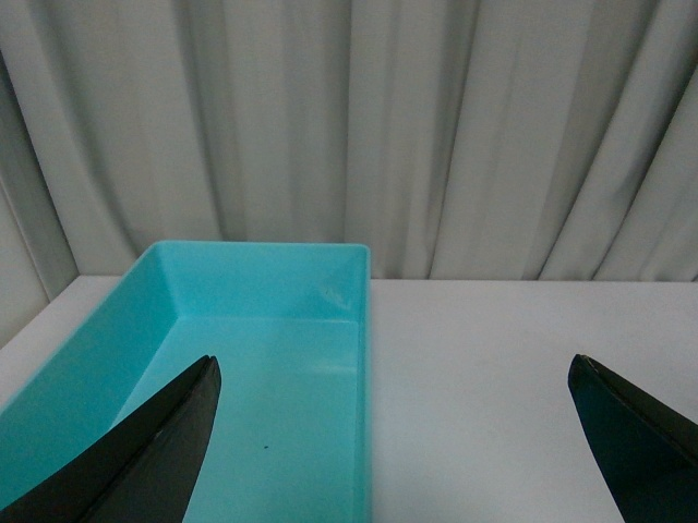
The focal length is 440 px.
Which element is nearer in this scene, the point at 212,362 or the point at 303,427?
the point at 212,362

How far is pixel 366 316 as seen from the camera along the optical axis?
15.19 inches

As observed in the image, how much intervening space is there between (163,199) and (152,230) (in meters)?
0.06

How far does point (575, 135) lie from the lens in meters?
0.50

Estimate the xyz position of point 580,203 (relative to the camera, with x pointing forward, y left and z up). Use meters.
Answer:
(0.533, -0.286, 0.080)

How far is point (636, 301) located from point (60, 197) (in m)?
0.76

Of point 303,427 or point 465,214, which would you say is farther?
point 465,214

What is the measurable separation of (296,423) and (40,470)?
19.4 cm

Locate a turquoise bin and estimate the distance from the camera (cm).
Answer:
(165, 316), 49.8 cm

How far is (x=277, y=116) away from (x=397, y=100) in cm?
13.2

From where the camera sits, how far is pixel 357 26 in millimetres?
424

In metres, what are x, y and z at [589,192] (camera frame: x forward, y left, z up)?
(0.523, -0.291, 0.091)

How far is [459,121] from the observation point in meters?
0.47

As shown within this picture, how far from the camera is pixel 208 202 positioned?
534 mm

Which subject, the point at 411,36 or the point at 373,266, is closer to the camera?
the point at 411,36

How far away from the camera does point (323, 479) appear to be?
0.35m

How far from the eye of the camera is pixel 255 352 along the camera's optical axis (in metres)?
0.48

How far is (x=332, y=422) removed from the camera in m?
0.40
